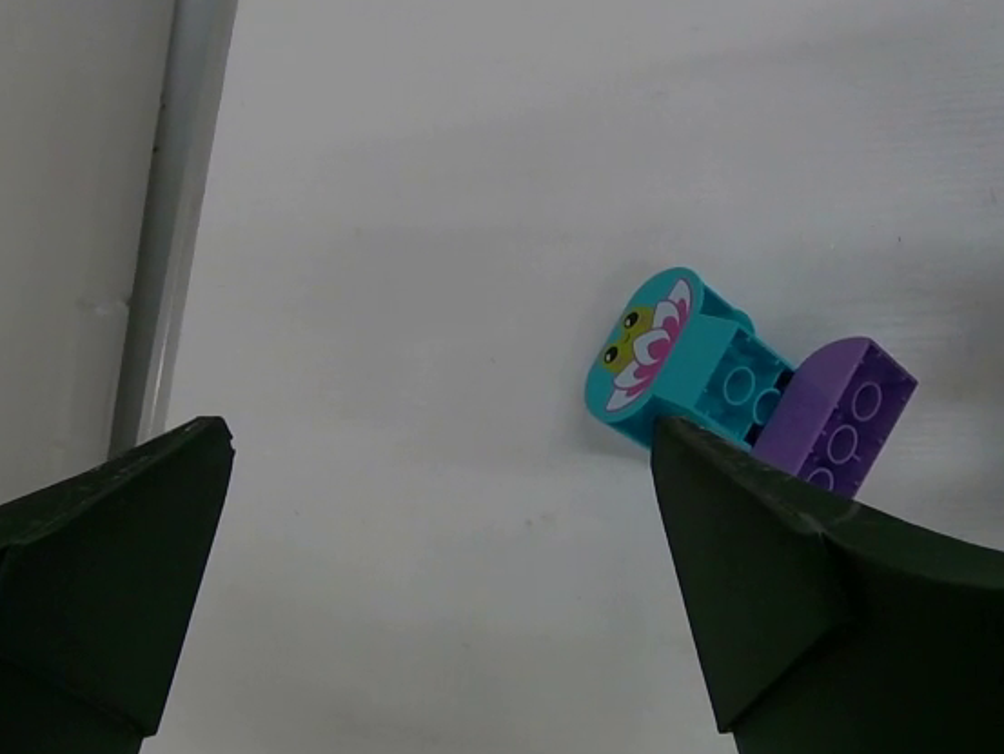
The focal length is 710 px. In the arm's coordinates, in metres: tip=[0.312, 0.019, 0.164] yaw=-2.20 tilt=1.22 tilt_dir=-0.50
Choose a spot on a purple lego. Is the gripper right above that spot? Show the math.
Purple lego: pixel (839, 418)
Going straight down, the gripper lands at: (579, 500)
Error right in the picture ≈ 0.094 m
Error up in the picture ≈ 0.017 m
Picture right, in the arm's axes = (cos(yaw), sin(yaw)) = (cos(-2.20), sin(-2.20)) = (-0.589, -0.808)
Picture up, in the arm's axes = (-sin(yaw), cos(yaw)) = (0.808, -0.589)
Move = error right · picture right + error up · picture up = 0.094 · (-0.589, -0.808) + 0.017 · (0.808, -0.589) = (-0.042, -0.086) m
New position = tip + move = (0.312, 0.019) + (-0.042, -0.086) = (0.270, -0.067) m
Distance to move = √((-0.042)² + (-0.086)²) = 0.096 m
Lined up (within 0.02 m)? 0.096 ≥ 0.02, so no
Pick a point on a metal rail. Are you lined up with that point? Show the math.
Metal rail: pixel (177, 180)
Going straight down, the gripper lands at: (579, 500)
Error right in the picture ≈ -0.235 m
Error up in the picture ≈ 0.202 m
Picture right, in the arm's axes = (cos(yaw), sin(yaw)) = (cos(-2.20), sin(-2.20)) = (-0.589, -0.808)
Picture up, in the arm's axes = (-sin(yaw), cos(yaw)) = (0.808, -0.589)
Move = error right · picture right + error up · picture up = -0.235 · (-0.589, -0.808) + 0.202 · (0.808, -0.589) = (0.302, 0.071) m
New position = tip + move = (0.312, 0.019) + (0.302, 0.071) = (0.614, 0.090) m
Distance to move = √(0.302² + 0.071²) = 0.310 m
Lined up (within 0.02 m)? 0.310 ≥ 0.02, so no
